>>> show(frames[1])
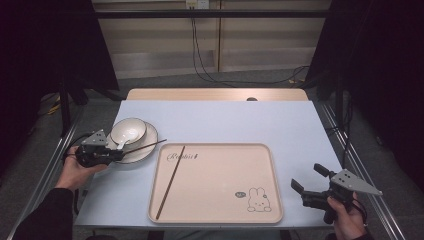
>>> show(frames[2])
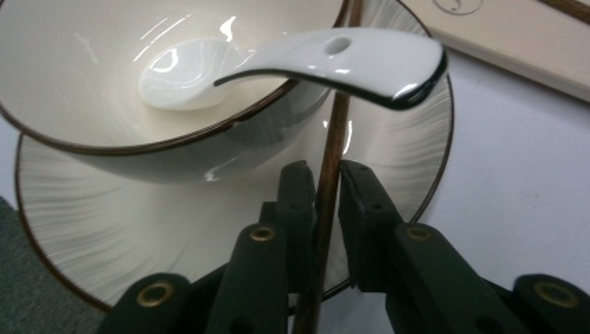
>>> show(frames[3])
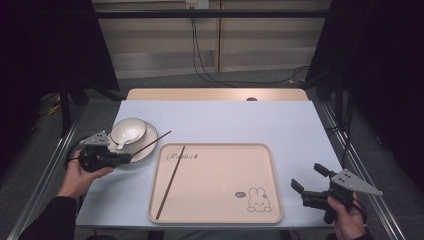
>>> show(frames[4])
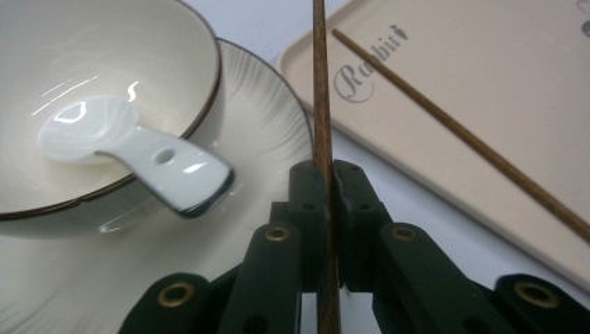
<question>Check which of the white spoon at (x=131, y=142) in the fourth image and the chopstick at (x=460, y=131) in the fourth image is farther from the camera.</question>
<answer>the chopstick</answer>
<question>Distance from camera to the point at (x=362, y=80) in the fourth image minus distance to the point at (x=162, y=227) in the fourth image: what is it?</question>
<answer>0.071 m</answer>
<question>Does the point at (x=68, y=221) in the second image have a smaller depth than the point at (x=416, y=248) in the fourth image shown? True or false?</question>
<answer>false</answer>
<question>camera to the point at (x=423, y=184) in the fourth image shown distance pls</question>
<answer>0.182 m</answer>
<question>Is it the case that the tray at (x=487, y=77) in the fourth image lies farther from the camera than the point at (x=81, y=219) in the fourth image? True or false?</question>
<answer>true</answer>
